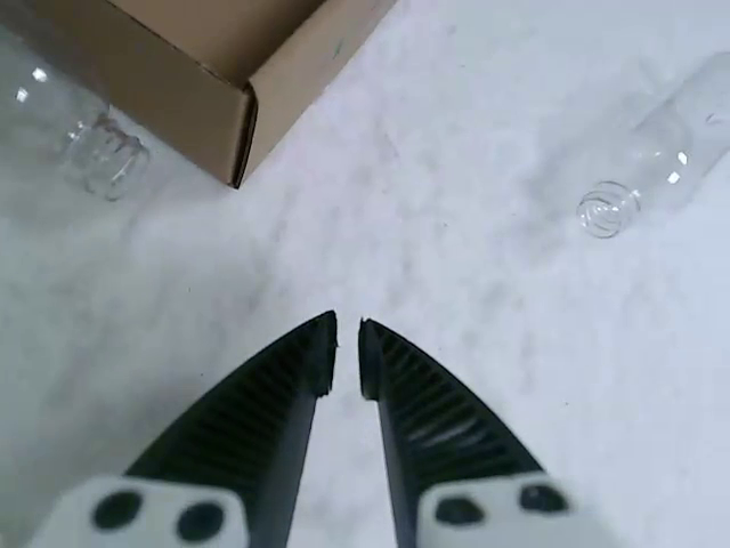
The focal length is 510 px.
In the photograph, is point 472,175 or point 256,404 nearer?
point 256,404

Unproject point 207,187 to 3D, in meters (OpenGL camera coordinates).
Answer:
(-0.055, 0.028, -0.169)

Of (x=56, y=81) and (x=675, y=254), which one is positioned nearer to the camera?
(x=56, y=81)

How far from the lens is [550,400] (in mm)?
188

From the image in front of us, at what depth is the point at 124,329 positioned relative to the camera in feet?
0.48

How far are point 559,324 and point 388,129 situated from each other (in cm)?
10.1

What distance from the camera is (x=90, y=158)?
0.523 ft

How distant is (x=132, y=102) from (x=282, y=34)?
0.07m

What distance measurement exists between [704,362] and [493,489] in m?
0.19

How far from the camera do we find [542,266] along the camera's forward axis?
20.5 cm

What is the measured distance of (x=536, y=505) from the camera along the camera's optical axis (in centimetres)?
7.6

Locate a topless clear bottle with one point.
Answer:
(97,142)

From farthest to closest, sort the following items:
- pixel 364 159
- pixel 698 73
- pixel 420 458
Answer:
pixel 698 73 → pixel 364 159 → pixel 420 458

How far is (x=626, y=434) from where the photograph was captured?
0.19 meters

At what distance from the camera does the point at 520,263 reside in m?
0.20

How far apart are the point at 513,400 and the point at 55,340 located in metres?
0.14

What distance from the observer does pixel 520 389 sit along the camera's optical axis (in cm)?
18.5

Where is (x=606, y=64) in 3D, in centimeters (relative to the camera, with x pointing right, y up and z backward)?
(11.7, 10.5, -25.9)
